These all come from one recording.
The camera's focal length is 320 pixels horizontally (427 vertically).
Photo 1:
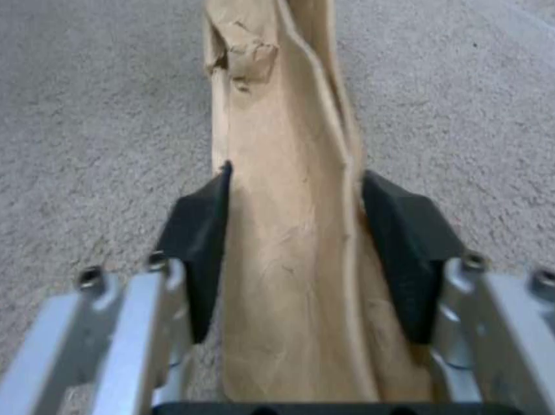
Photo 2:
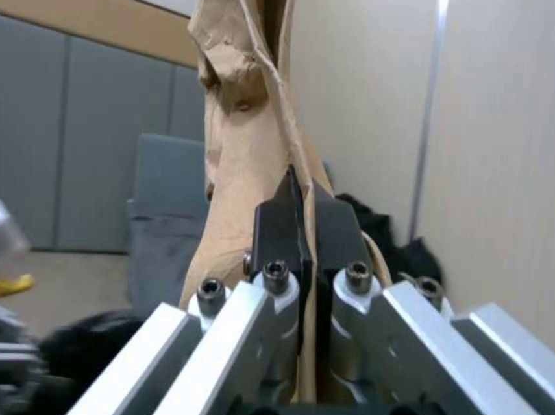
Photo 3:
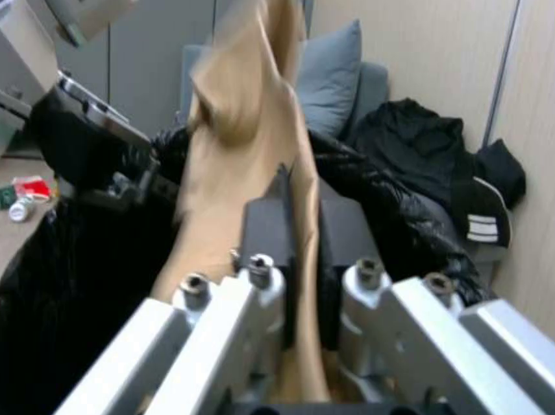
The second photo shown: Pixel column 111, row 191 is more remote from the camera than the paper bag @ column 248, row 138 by 158 cm.
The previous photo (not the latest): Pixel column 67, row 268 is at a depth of 150 cm.
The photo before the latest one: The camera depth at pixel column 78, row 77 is 162 cm.
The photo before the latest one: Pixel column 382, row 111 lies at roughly 115 cm from the camera.
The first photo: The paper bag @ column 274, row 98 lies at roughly 16 cm from the camera.
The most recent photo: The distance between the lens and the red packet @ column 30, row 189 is 116 cm.
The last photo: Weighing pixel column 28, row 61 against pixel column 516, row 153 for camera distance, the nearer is pixel column 28, row 61.
